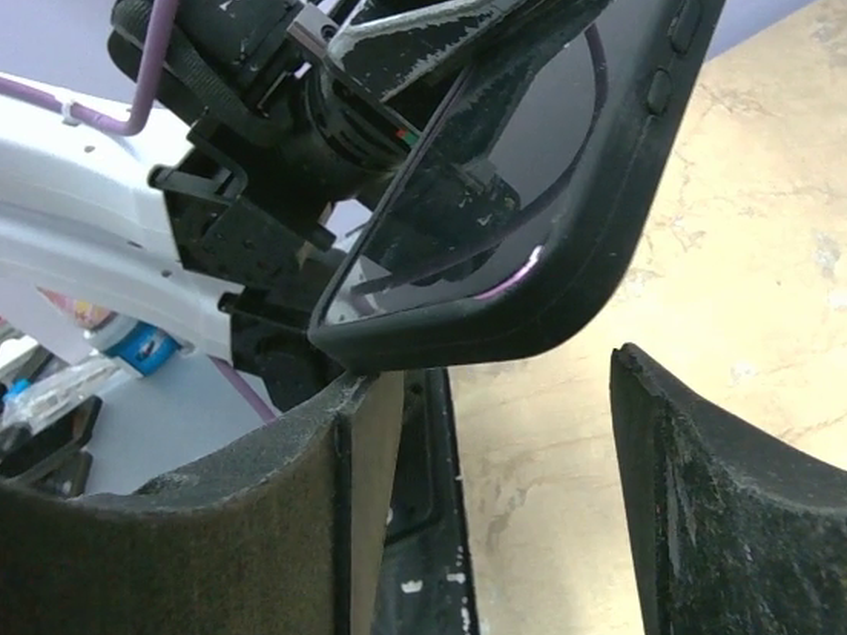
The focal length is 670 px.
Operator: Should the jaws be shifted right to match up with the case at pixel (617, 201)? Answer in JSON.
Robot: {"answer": true}
